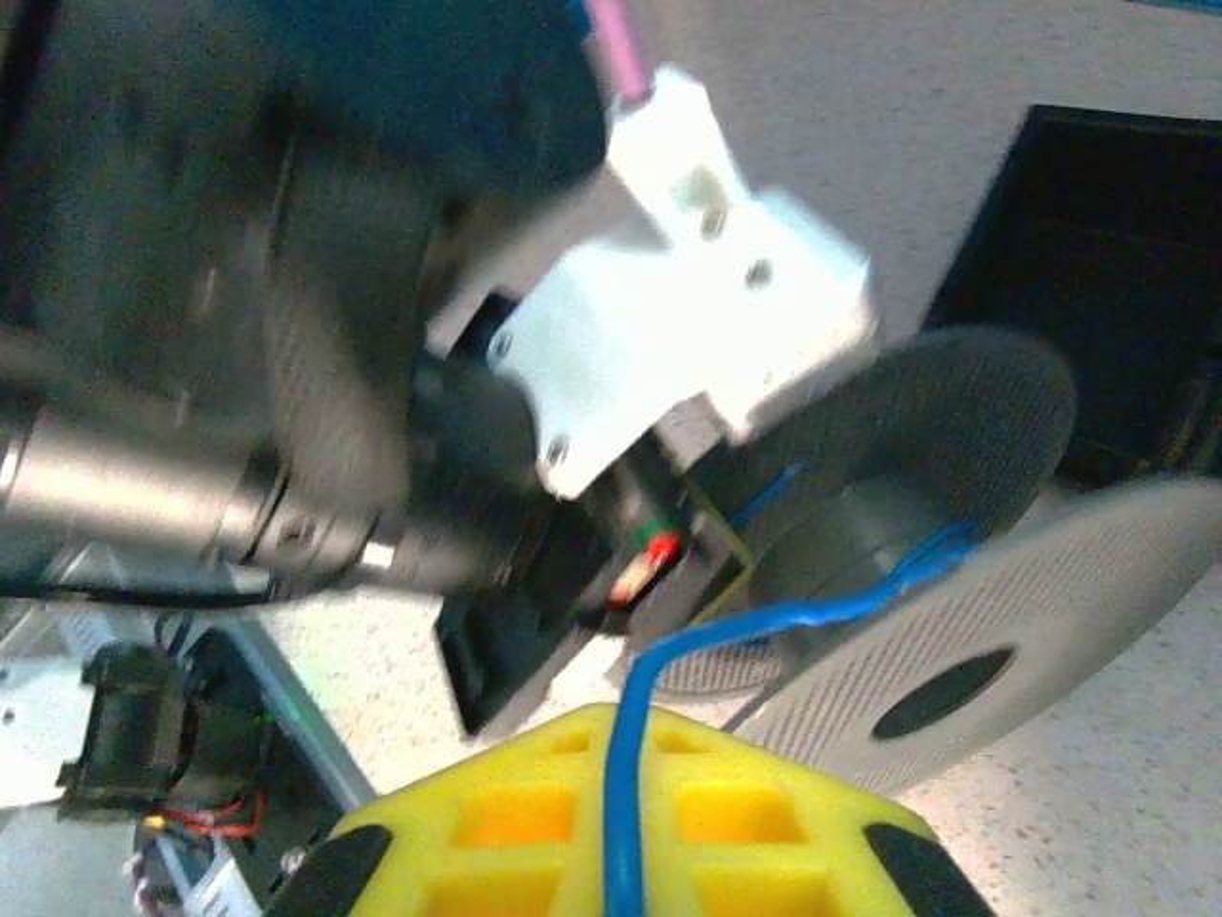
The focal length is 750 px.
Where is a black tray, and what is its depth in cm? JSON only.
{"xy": [1093, 247], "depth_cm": 42.6}
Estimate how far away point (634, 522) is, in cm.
15.6
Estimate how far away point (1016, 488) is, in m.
0.279
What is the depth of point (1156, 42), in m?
0.468
